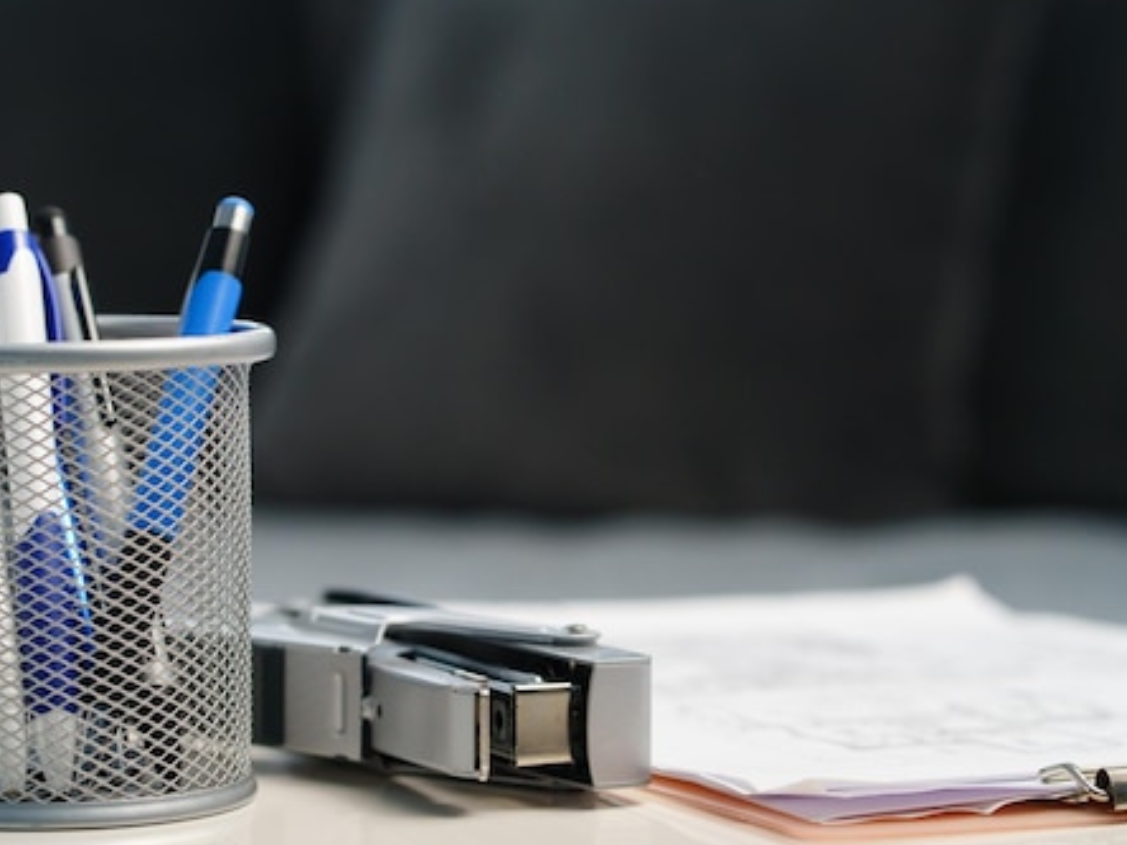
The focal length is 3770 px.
The 3D distance between the wire mesh cup seen at column 54, row 577 and the ballpoint pen seen at column 39, row 503 comes to 0.6 inches.
The distance between the lens and the point at column 937, row 813 is 32.6 inches.
From the lens, the ballpoint pen seen at column 39, row 503 is about 31.4 inches away.
From the viewpoint of this photo, the pen holder rim seen at column 57, row 356 is 30.9 inches away.
Along the camera's viewing axis, the wire mesh cup seen at column 54, row 577 is 31.3 inches out.
From where the picture was taken, the point at column 24, row 582 is about 31.3 inches away.
